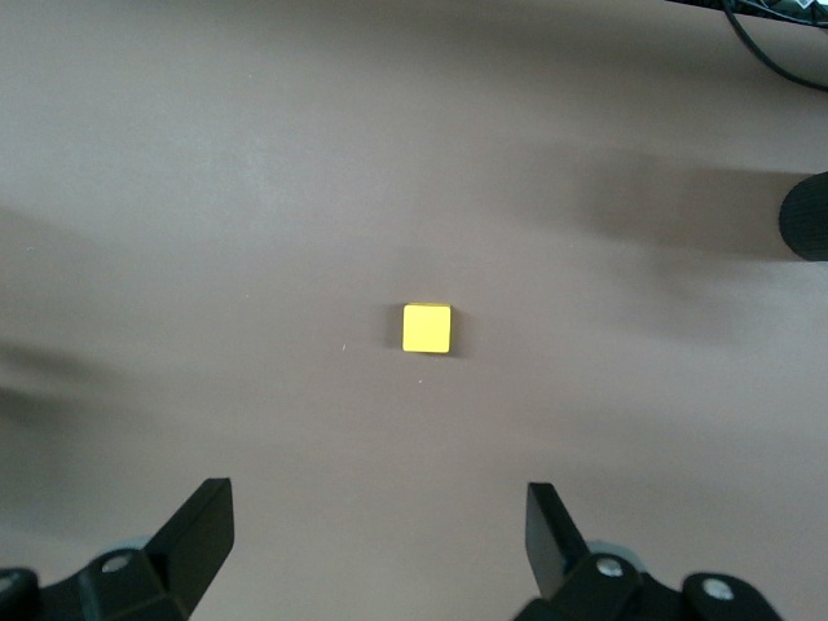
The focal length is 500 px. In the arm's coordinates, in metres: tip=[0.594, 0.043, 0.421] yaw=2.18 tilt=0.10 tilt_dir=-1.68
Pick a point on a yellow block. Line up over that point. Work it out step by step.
Yellow block: pixel (427, 329)
Spot straight below the gripper: (430, 350)
Error right in the picture ≈ -0.002 m
Error up in the picture ≈ 0.023 m
Picture right, in the arm's axes = (cos(yaw), sin(yaw)) = (cos(2.18), sin(2.18)) = (-0.572, 0.820)
Picture up, in the arm's axes = (-sin(yaw), cos(yaw)) = (-0.820, -0.572)
Move = error right × picture right + error up × picture up = -0.002 × (-0.572, 0.820) + 0.023 × (-0.820, -0.572) = (-0.018, -0.015) m
Goal = tip + move = (0.594, 0.043) + (-0.018, -0.015) = (0.576, 0.028) m
Length of the move = √((-0.018)² + (-0.015)²) = 0.023 m
Lined up to begin with (within 0.02 m)? 0.023 ≥ 0.02, so no
